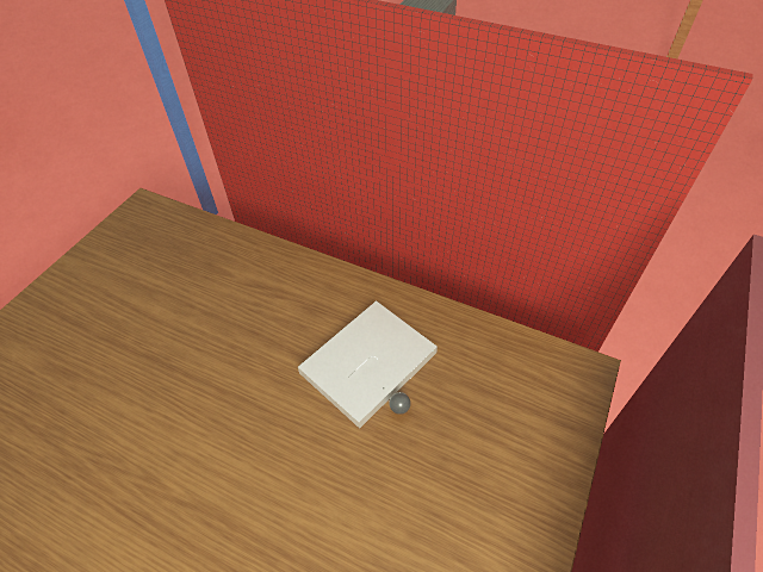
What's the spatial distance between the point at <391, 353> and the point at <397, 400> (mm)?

About 111 mm

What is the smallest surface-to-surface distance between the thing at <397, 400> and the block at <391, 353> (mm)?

About 7 mm

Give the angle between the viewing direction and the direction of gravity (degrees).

About 39°

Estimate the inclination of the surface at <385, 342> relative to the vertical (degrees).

About 90°

